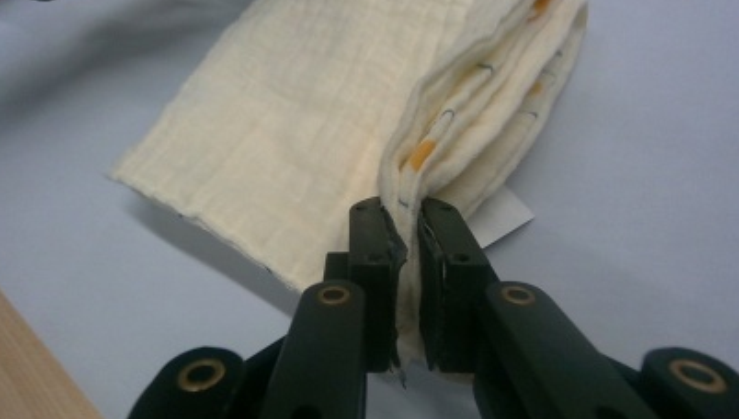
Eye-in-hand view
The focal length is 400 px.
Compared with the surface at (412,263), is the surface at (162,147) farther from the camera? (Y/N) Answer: Y
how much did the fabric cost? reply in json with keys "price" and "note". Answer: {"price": null, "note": "can't tell the price of the fabric from a photo"}
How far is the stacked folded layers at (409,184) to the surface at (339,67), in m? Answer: 0.089
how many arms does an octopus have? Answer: eight
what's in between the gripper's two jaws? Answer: a folded edge of the cream cloth is between the jaws.
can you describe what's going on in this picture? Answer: a black gripper is pinching a piece of folded, cream-colored fabric with some orange and dark markings on it. the fabric is over a pale surface, and a bit of something wood-colored shows in the bottom left corner.
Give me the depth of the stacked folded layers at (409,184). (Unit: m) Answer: 0.111
